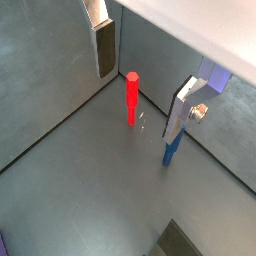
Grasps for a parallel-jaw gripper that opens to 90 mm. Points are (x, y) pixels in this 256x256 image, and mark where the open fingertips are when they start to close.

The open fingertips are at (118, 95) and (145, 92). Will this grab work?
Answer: Yes

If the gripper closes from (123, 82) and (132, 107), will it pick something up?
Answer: Yes

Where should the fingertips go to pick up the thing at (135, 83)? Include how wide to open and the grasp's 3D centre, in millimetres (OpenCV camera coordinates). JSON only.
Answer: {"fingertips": [[121, 92], [143, 93]], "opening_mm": 44, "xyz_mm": [14, -54, 311]}

